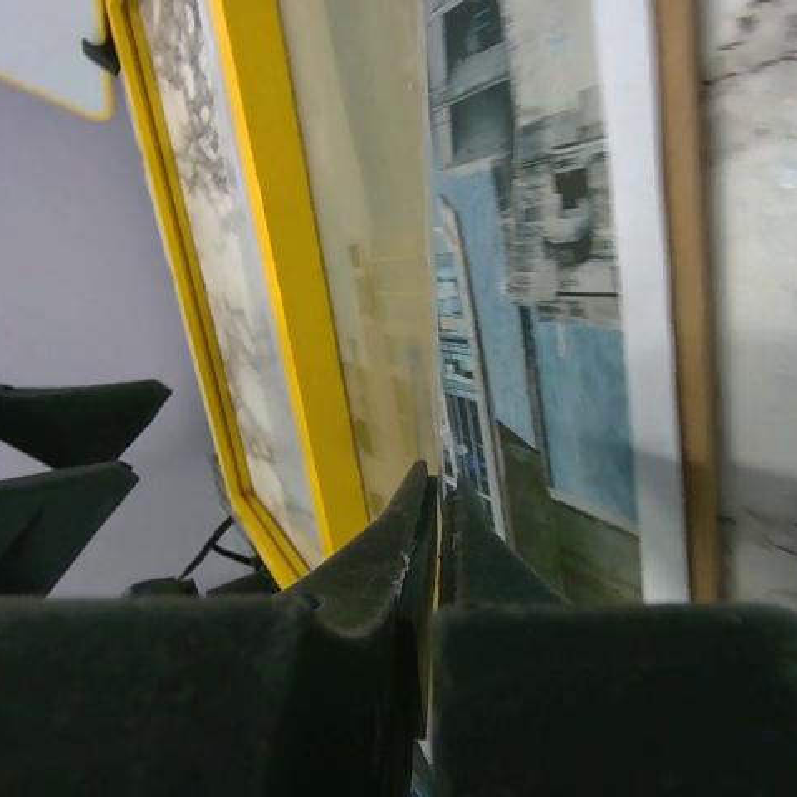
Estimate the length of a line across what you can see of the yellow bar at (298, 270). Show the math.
Real size ≈ 2.3 cm
Edges: (267, 277), (322, 266)
Size in the image = √((322 - 267)² + (277 - 266)²) = 56 px
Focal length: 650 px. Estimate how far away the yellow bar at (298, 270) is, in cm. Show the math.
Depth = focal length · real size / size in the image = 650 · 2.3 / 56 = 26.7 cm
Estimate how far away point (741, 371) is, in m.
0.120
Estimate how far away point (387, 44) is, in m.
0.187
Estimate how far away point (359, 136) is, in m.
0.217
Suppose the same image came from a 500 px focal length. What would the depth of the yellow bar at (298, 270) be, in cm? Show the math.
Depth = focal length · real size / size in the image = 500 · 2.3 / 56 = 20.5 cm
